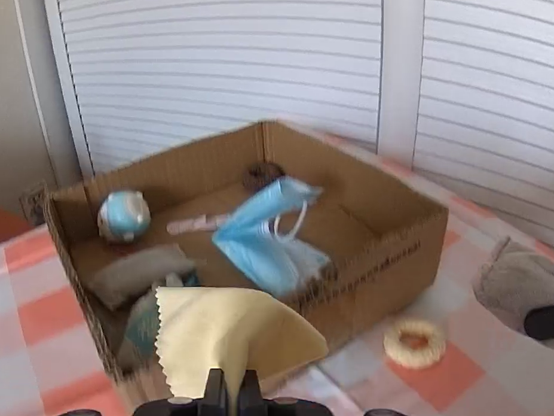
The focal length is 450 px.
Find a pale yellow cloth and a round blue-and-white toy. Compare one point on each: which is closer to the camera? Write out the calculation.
Pale yellow cloth: pixel (230, 330), depth ≈ 14.9 cm
Round blue-and-white toy: pixel (124, 213), depth ≈ 37.9 cm
Comparison: 14.9 < 37.9
Closer to the camera: pale yellow cloth
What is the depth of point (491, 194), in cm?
48.8
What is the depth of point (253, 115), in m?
0.683
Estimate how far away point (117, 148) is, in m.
0.933
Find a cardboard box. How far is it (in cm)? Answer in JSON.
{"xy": [396, 248], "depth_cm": 27.2}
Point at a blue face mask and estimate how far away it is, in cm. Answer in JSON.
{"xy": [277, 262], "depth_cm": 33.2}
